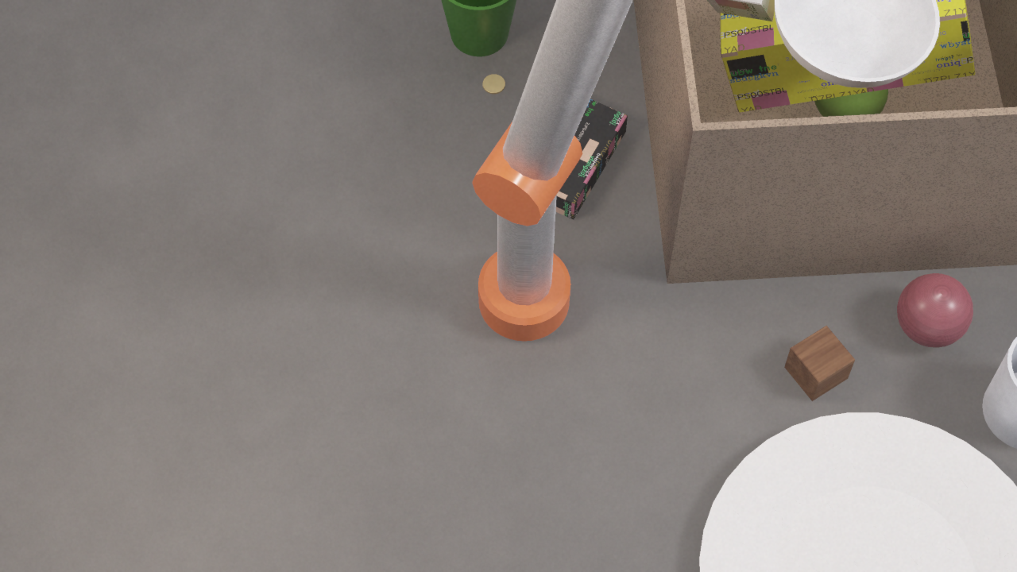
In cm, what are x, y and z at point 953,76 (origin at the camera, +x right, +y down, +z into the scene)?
(34.4, -16.2, 143.7)

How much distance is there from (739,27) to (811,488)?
35.9 centimetres

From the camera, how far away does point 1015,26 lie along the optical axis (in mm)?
1493

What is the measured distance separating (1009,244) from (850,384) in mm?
167

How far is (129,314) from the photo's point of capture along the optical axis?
144.5cm

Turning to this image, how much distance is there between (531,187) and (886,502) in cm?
36.8

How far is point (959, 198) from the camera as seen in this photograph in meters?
1.371

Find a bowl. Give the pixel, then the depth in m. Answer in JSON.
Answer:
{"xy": [858, 37], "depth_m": 1.391}

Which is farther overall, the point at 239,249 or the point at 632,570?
the point at 239,249

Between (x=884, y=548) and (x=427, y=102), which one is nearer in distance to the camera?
(x=884, y=548)

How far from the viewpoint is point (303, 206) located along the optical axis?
58.74 inches

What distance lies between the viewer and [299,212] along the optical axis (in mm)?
1489

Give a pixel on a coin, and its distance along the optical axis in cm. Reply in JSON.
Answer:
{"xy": [493, 83], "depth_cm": 154.7}

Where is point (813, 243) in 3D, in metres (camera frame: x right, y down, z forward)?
(0.232, -0.032, 1.418)

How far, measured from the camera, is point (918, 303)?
139.7 centimetres

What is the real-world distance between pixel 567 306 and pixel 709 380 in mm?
122

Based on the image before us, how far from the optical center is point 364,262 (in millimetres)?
1468

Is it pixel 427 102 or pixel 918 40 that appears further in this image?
pixel 427 102

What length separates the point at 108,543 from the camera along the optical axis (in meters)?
1.357
